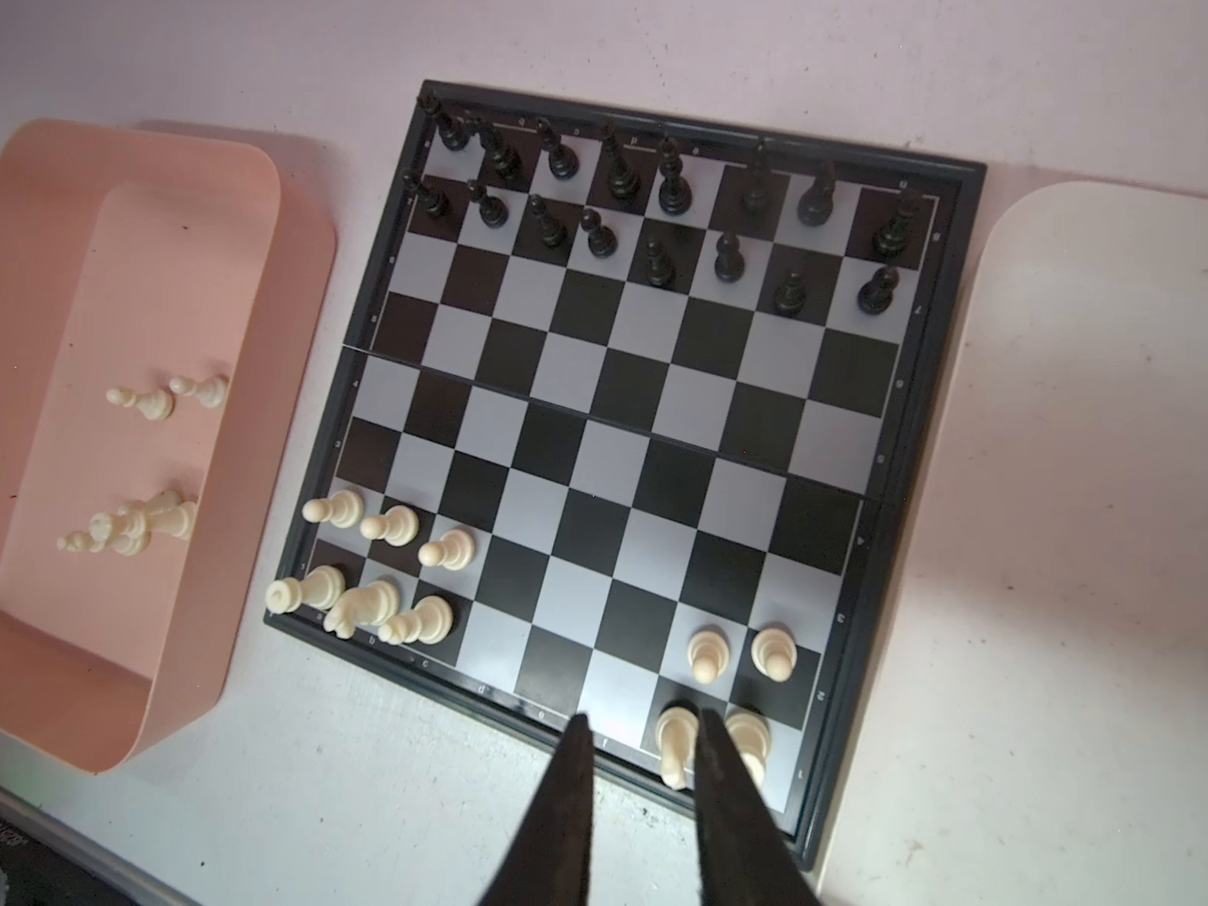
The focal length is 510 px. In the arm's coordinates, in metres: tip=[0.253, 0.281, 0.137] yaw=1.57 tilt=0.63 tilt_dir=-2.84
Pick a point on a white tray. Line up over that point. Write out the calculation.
White tray: pixel (1159, 468)
Spot straight below the gripper: (692, 624)
Offset right in the picture: about 0.169 m
Offset up in the picture: about 0.054 m
Picture right, in the arm's axes = (cos(yaw), sin(yaw)) = (cos(1.57), sin(1.57)) = (0.001, 1.000)
Picture up, in the arm's axes = (-sin(yaw), cos(yaw)) = (-1.000, 0.001)
Move = offset right * picture right + offset up * picture up = 0.169 * (0.001, 1.000) + 0.054 * (-1.000, 0.001) = (-0.054, 0.169) m
Goal = tip + move = (0.253, 0.281) + (-0.054, 0.169) = (0.199, 0.450) m
Distance to move = sqrt((-0.054)^2 + 0.169^2) = 0.177 m
Lined up before moving (within 0.02 m)? 0.177 >= 0.02, so no
